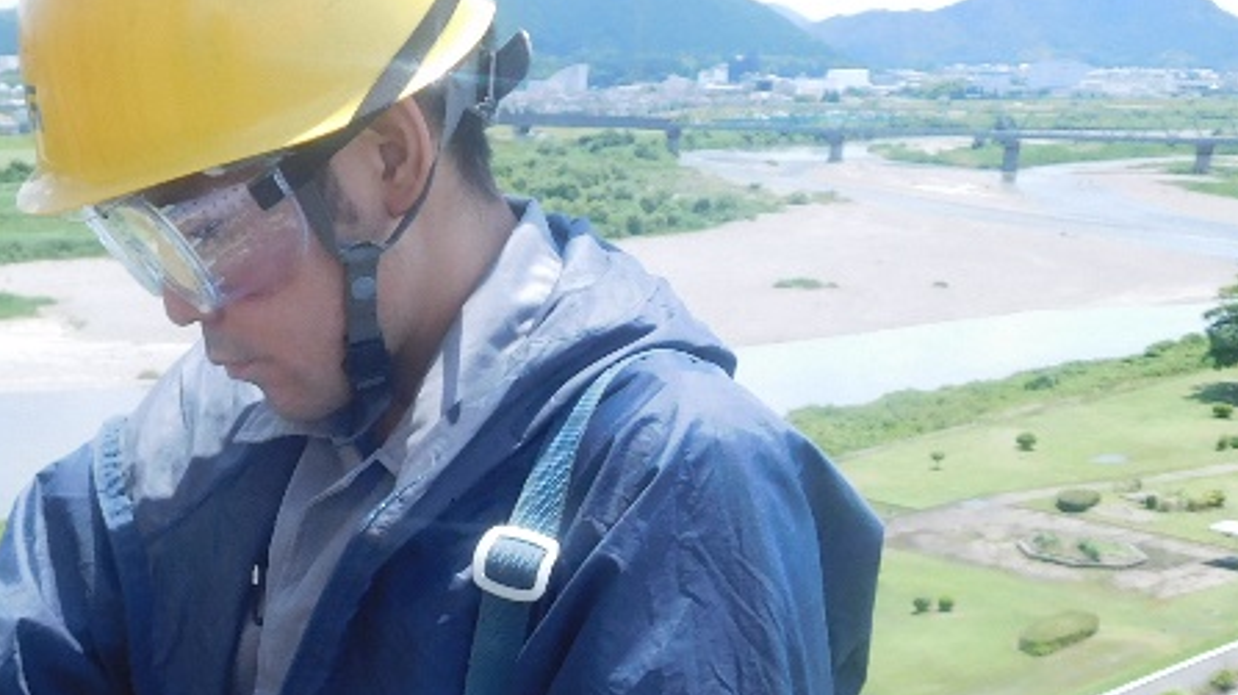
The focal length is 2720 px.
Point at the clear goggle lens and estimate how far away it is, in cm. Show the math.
Location: (209, 242)
Opposite edges: (98, 239), (306, 239)
Size in pixels = 306 − 98 = 208 px
Actual size ≈ 11.8 cm
Distance = focal length × actual size / size in pixels = 2720 × 11.8 / 208 = 154.3 cm
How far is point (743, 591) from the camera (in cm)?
139.0
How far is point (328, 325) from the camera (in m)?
1.557
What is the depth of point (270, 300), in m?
1.551
